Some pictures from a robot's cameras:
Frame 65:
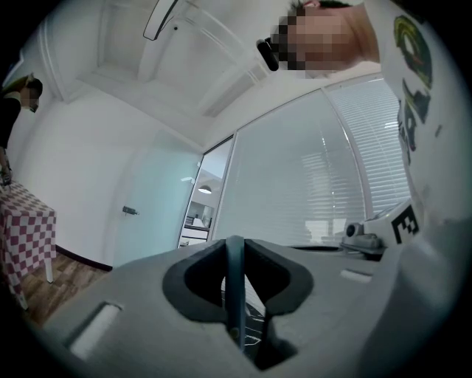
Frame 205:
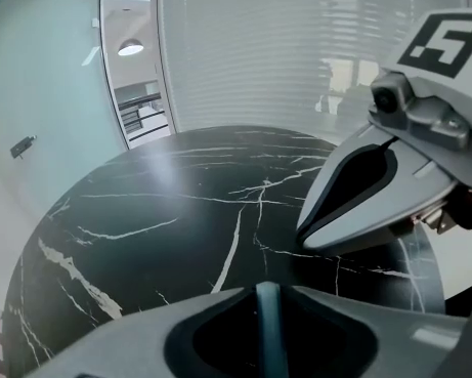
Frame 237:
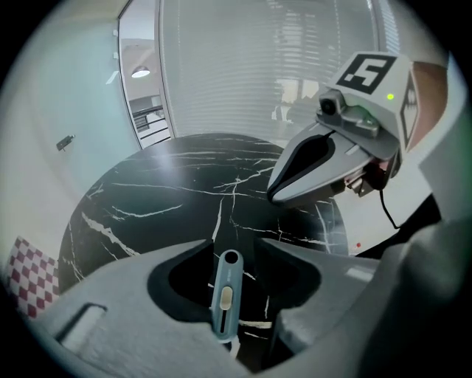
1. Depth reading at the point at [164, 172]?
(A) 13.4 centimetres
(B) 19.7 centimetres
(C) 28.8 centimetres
C
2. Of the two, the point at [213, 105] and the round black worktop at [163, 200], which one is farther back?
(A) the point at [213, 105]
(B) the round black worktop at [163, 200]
A
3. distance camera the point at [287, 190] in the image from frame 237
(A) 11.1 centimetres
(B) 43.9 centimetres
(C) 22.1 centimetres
A
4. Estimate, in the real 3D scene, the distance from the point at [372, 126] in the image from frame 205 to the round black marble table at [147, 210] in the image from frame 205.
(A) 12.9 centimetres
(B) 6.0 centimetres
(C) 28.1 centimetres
C
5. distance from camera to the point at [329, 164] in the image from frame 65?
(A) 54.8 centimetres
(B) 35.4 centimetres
A
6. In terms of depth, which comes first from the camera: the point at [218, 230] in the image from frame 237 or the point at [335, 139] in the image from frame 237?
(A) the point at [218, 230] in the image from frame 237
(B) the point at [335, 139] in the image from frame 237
B
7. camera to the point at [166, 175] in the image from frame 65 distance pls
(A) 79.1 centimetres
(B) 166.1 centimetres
B
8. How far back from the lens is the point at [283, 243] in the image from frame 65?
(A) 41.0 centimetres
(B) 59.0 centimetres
B
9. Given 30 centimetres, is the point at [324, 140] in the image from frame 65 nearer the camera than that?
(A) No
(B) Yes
A
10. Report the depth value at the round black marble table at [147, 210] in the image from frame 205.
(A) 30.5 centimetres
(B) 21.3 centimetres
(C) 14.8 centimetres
B
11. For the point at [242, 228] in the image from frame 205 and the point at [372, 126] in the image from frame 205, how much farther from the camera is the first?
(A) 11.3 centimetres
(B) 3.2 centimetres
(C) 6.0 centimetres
C
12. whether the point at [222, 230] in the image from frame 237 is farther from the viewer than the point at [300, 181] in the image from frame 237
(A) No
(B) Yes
B
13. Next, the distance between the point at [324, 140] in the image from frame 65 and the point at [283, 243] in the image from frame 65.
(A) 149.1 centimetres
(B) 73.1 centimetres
B
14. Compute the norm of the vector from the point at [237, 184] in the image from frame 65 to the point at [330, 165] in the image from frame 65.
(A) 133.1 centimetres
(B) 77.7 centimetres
B
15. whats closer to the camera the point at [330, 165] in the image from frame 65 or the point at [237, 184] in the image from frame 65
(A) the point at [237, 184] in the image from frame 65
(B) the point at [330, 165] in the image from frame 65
B
